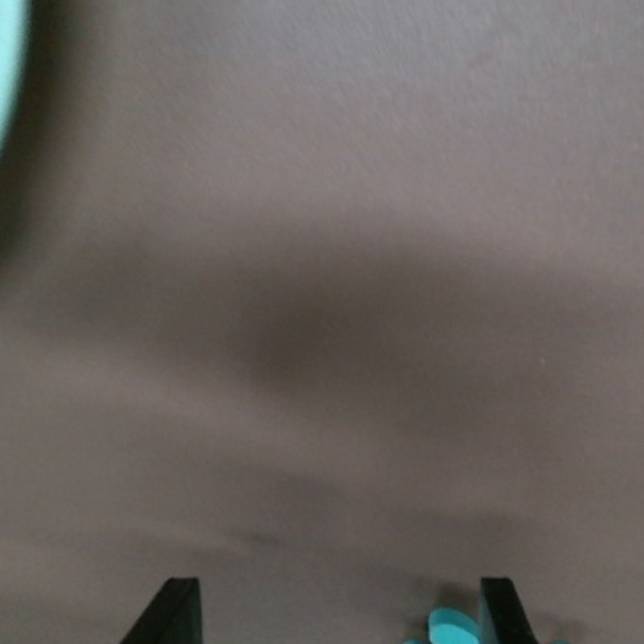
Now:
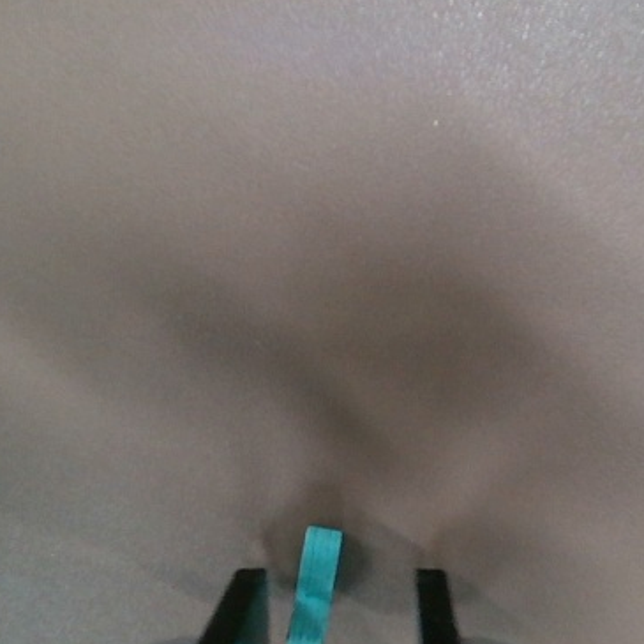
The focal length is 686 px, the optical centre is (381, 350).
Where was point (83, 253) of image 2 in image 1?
[326, 528]
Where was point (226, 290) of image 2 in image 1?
[433, 517]
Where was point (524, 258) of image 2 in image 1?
[635, 424]
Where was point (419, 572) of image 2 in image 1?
on the gripper
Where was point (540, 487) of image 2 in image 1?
out of view
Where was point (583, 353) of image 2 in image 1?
out of view
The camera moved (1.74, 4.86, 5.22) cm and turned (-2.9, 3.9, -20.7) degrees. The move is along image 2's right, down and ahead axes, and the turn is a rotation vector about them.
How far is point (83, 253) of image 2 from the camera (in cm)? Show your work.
Same point in image 1: (326, 528)
Lens distortion: small
Without the rotation = (326, 528) rotated by (2.9, -3.9, 20.7) degrees = (227, 455)
Parallax in y = 455 - 253 = 202 px
Pixels from centre = 455 - 350 = 105 px
Depth = (focal length * move down - pixels from centre * move ahead) / parallax = (686 * 4.86 - 105 * 5.22) / 202 = (3333.96 - 548.1) / 202 = 2785.86 / 202 = 13.8 cm
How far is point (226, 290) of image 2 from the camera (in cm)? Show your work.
Same point in image 1: (433, 517)
Lens distortion: small
Without the rotation = (433, 517) rotated by (2.9, -3.9, 20.7) degrees = (331, 481)
Parallax in y = 481 - 290 = 191 px
Pixels from centre = 481 - 350 = 131 px
Depth = (focal length * move down - pixels from centre * move ahead) / parallax = (686 * 4.86 - 131 * 5.22) / 191 = (3333.96 - 683.82) / 191 = 2650.14 / 191 = 13.9 cm
